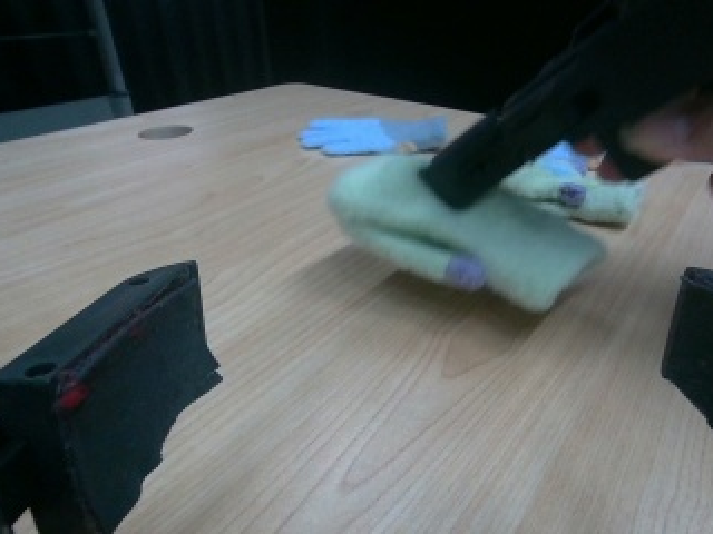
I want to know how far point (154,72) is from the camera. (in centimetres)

164.1

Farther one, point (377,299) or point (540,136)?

point (377,299)

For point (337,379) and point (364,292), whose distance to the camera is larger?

point (364,292)

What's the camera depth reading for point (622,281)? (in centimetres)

23.9

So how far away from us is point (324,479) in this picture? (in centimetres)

15.0

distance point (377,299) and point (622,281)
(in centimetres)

12.7

